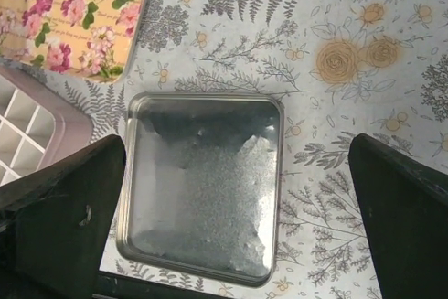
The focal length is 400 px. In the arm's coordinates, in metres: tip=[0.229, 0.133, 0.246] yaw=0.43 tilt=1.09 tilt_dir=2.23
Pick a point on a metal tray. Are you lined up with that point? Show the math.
Metal tray: pixel (198, 209)
Spot straight below the gripper: (345, 154)
Error right in the picture ~ -0.153 m
Error up in the picture ~ -0.056 m
Picture right, in the arm's axes = (cos(yaw), sin(yaw)) = (cos(0.43), sin(0.43)) = (0.909, 0.417)
Picture up, in the arm's axes = (-sin(yaw), cos(yaw)) = (-0.417, 0.909)
Move = error right * picture right + error up * picture up = -0.153 * (0.909, 0.417) + (-0.056) * (-0.417, 0.909) = (-0.116, -0.115) m
New position = tip + move = (0.229, 0.133) + (-0.116, -0.115) = (0.113, 0.018) m
Distance to move = sqrt((-0.116)**2 + (-0.115)**2) = 0.163 m
Lined up (within 0.02 m)? 0.163 >= 0.02, so no
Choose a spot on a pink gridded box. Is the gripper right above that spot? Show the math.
Pink gridded box: pixel (16, 129)
Spot straight below the gripper: (345, 154)
Error right in the picture ~ -0.368 m
Error up in the picture ~ 0.031 m
Picture right, in the arm's axes = (cos(yaw), sin(yaw)) = (cos(0.43), sin(0.43)) = (0.909, 0.417)
Picture up, in the arm's axes = (-sin(yaw), cos(yaw)) = (-0.417, 0.909)
Move = error right * picture right + error up * picture up = -0.368 * (0.909, 0.417) + 0.031 * (-0.417, 0.909) = (-0.347, -0.125) m
New position = tip + move = (0.229, 0.133) + (-0.347, -0.125) = (-0.118, 0.008) m
Distance to move = sqrt((-0.347)**2 + (-0.125)**2) = 0.369 m
Lined up (within 0.02 m)? 0.369 >= 0.02, so no
